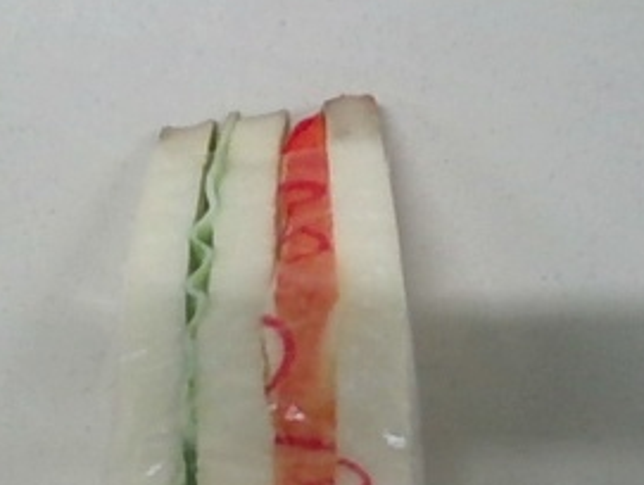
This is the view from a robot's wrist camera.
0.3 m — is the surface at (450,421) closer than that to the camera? yes
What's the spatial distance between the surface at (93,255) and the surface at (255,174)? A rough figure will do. roughly 0.05 m
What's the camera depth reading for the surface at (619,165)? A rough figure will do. 0.20 m, roughly.
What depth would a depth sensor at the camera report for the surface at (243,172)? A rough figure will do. The depth is 0.18 m.
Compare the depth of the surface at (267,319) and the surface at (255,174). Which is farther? The surface at (255,174).
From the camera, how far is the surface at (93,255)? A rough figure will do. That's 0.20 m.
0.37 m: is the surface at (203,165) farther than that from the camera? no
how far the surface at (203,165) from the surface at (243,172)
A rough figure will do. Roughly 0.01 m.
